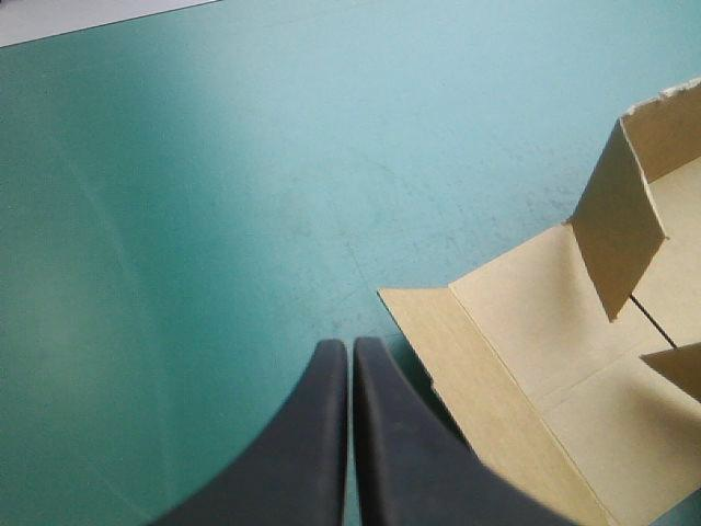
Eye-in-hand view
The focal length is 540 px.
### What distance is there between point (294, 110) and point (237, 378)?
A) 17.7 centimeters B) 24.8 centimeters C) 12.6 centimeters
B)

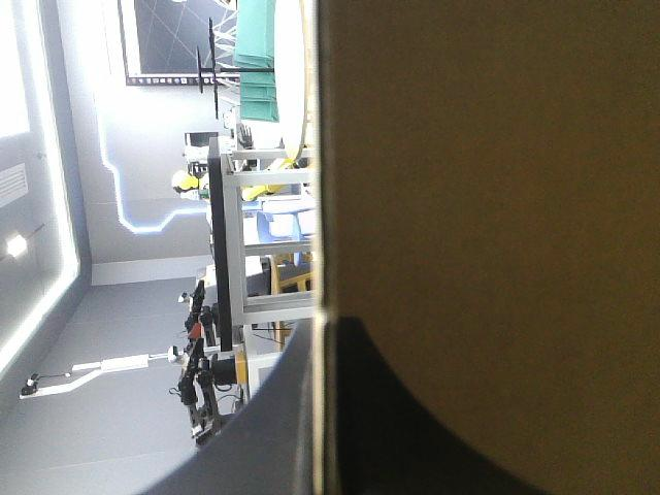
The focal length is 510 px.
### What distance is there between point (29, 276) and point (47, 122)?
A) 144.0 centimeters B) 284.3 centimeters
A)

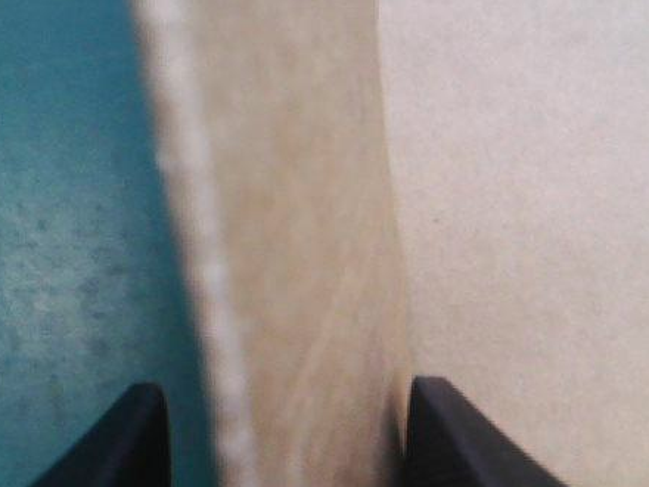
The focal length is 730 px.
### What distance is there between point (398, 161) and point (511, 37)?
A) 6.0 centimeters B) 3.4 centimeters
B)

